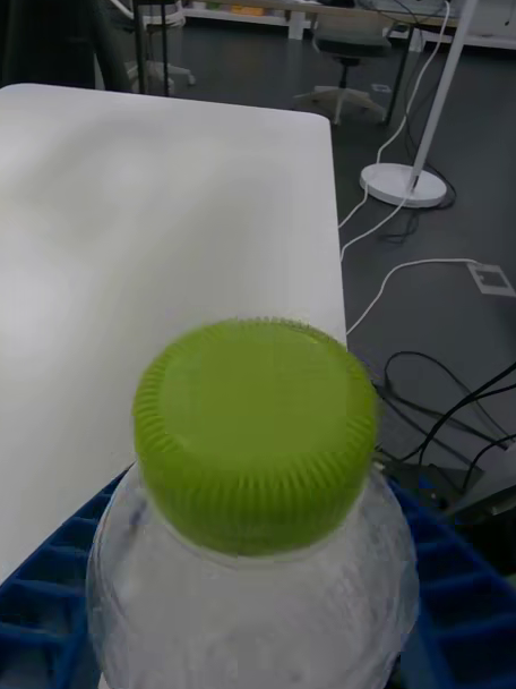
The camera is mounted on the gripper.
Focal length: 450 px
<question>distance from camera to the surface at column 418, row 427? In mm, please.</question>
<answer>1246</answer>
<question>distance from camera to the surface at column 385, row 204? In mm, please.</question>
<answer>2269</answer>
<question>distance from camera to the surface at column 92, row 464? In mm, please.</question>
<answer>277</answer>
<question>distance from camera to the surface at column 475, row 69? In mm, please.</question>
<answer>4588</answer>
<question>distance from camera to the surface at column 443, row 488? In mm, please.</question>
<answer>866</answer>
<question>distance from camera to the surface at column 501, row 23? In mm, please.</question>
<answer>4514</answer>
